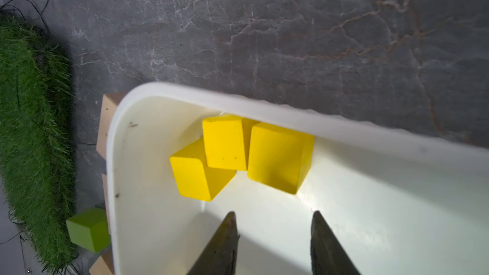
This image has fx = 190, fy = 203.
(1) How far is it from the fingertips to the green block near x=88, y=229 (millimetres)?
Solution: Around 256 mm.
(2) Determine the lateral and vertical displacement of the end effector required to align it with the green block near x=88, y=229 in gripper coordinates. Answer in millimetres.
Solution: Left by 211 mm, down by 121 mm.
